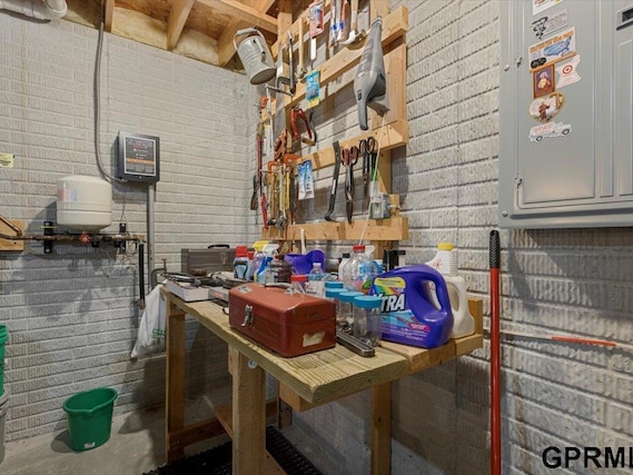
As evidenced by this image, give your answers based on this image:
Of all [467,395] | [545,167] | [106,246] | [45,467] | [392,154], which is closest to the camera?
[545,167]

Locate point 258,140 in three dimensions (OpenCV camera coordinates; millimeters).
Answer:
(-414, -693, 2341)

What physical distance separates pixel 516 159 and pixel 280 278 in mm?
943

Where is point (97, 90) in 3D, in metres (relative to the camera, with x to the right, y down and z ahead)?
(-1.38, -0.93, 2.06)

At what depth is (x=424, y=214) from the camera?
126 centimetres

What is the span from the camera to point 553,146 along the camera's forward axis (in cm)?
82

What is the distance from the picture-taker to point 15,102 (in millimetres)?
1864

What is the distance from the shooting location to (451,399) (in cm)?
115

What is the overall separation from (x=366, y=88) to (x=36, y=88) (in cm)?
199

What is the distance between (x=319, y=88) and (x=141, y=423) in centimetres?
229

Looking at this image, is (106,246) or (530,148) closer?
(530,148)

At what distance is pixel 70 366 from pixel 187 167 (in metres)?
1.48

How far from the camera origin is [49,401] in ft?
6.42

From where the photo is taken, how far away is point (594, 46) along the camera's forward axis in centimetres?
75

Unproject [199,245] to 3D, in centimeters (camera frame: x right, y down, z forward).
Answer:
(-88, 6, 246)

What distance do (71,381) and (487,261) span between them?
242cm

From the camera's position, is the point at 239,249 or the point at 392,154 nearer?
the point at 392,154

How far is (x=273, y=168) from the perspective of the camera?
200 cm

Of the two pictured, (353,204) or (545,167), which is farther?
(353,204)

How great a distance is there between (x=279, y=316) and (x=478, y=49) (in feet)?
3.48

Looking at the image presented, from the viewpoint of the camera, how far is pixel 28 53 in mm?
1893

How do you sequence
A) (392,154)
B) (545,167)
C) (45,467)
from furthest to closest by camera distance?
1. (45,467)
2. (392,154)
3. (545,167)

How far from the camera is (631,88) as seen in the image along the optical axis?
2.27ft
